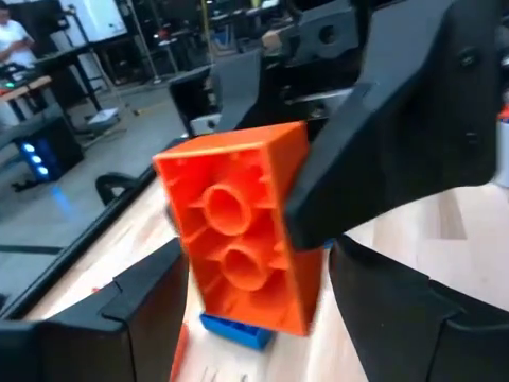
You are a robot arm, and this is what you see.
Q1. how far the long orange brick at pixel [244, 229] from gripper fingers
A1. Close to 32 millimeters.

